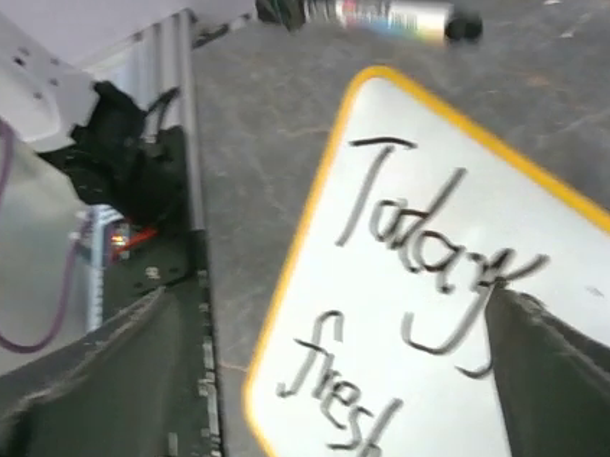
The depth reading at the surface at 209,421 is 50.2 cm.
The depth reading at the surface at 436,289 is 30.6 cm.
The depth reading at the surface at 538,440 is 10.8 cm.
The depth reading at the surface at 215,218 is 61.4 cm.
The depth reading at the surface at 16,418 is 7.6 cm.
